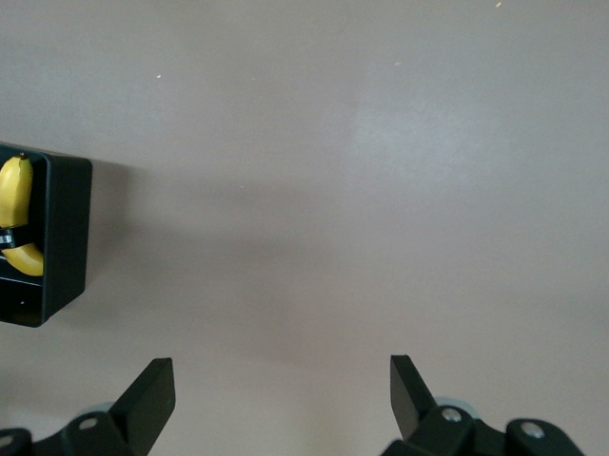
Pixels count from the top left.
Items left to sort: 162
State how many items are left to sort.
162 items
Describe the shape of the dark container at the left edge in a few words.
Rectangular with an open top
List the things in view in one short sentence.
A black box with a yellow banana in it sits on a plain grey surface, with two black gripper fingers at the bottom.
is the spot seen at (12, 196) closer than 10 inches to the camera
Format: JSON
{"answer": false}
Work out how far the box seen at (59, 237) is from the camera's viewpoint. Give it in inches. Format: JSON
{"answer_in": 19.7}
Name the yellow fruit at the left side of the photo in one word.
Banana
